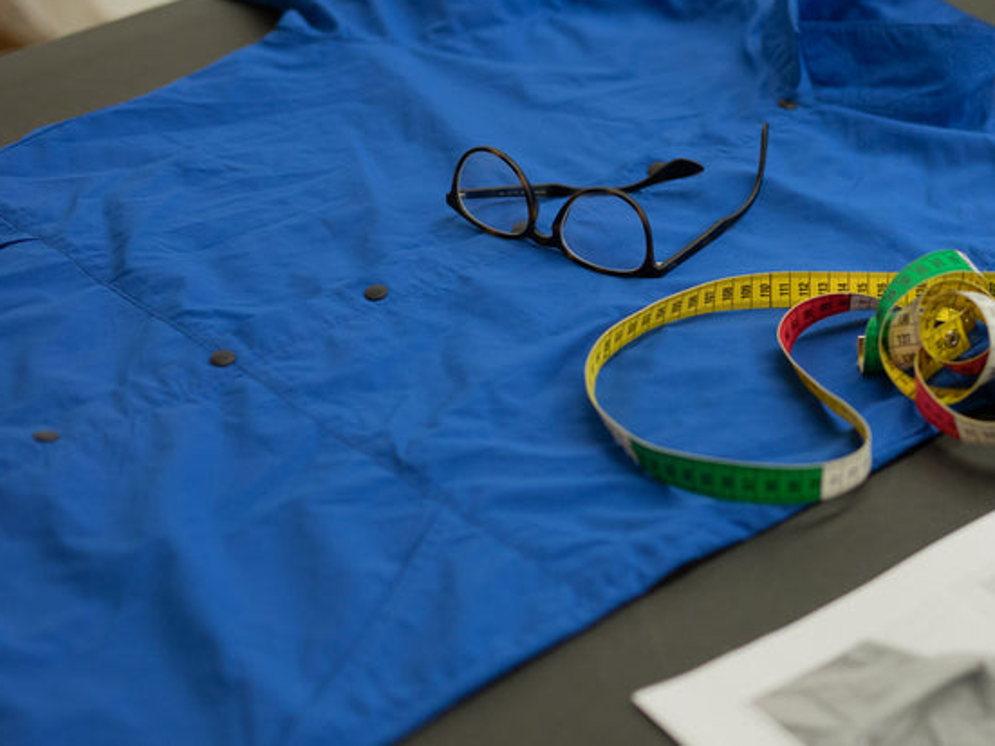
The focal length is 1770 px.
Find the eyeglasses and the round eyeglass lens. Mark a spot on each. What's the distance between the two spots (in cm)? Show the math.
Eyeglasses: pixel (580, 214), depth ≈ 91.3 cm
Round eyeglass lens: pixel (605, 232), depth ≈ 90.2 cm
Offset across the image ≈ 1.7 cm
Depth offset = 91.3 - 90.2 = 1.1 cm
Distance = √(offset across the image² + depth offset²) = √(1.7² + 1.1²) = 2.0 cm
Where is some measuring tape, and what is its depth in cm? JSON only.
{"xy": [900, 344], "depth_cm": 81.1}
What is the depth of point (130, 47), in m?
1.067
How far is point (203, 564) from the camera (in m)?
0.723
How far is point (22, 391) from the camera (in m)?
0.805
